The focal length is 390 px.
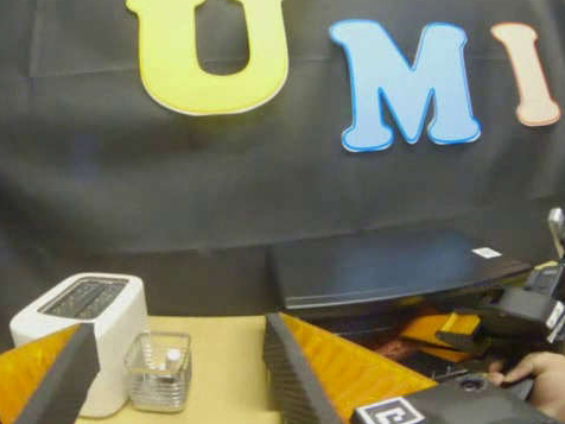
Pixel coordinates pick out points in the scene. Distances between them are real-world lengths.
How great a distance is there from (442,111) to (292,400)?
849 millimetres

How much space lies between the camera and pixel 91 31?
0.626m

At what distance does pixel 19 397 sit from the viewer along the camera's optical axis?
0.262 ft

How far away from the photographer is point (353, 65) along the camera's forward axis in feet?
2.467

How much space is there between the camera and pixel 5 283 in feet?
2.128

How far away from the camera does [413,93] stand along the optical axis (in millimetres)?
787

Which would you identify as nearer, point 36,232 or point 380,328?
point 380,328

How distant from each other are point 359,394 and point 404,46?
0.866m

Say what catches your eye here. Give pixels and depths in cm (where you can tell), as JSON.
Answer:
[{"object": "small clear glass container", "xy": [159, 373]}, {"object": "white toaster", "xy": [121, 323], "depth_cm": 43.5}, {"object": "black electric oven", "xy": [395, 267], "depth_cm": 52.1}]

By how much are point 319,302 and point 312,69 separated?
1.778 ft

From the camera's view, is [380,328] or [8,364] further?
[380,328]

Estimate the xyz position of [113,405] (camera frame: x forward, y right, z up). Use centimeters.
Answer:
(42.4, -20.0, -31.5)

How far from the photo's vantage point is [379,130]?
30.75 inches

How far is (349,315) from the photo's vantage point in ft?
1.426

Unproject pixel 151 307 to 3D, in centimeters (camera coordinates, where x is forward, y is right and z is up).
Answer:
(74.2, -25.9, -23.4)

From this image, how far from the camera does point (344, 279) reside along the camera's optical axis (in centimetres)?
49.0

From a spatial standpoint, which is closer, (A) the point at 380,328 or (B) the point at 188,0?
(A) the point at 380,328

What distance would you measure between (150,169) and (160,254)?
7.73 inches
